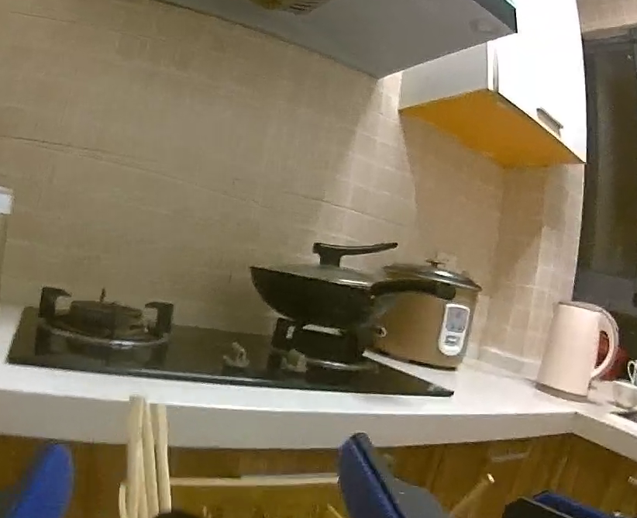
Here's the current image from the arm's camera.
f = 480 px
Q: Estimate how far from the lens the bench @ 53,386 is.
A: Roughly 41.7 cm.
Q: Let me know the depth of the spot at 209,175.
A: Roughly 108.2 cm.
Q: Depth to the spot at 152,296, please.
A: Roughly 102.1 cm.
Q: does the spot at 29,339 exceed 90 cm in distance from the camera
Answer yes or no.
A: No.
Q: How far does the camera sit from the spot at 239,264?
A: Roughly 112.9 cm.
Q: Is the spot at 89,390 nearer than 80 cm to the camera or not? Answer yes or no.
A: Yes.
